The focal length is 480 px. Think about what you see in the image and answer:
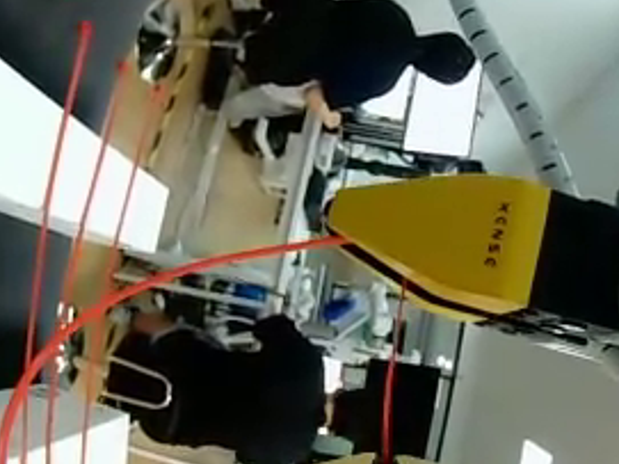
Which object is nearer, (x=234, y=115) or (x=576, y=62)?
(x=234, y=115)

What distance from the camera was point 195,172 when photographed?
267.0cm

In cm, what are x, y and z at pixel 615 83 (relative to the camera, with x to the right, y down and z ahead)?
(228.0, -117.5, 300.8)

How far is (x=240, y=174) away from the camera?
11.767ft

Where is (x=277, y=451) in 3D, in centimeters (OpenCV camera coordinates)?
(-12.1, 69.6, 143.3)

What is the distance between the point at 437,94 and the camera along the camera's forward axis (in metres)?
2.343

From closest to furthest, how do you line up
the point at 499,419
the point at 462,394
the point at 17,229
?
the point at 17,229, the point at 499,419, the point at 462,394

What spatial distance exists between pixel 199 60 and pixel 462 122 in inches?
54.97

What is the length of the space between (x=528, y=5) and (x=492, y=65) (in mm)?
3319

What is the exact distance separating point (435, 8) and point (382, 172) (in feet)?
4.145

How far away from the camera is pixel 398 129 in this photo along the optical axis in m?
3.053

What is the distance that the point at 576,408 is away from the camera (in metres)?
2.746

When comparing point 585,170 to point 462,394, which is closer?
point 585,170

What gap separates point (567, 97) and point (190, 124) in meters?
3.228

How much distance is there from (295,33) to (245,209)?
237.2 cm

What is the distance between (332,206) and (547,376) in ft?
12.783

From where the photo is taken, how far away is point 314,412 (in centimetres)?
147.9

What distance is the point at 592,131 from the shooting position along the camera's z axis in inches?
132.31

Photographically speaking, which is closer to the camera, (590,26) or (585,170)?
(590,26)

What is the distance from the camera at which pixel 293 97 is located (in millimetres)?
1993

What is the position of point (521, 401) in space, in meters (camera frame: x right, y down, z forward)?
(1.814, 1.480, 3.715)

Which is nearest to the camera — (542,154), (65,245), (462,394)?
(542,154)

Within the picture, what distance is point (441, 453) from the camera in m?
5.540
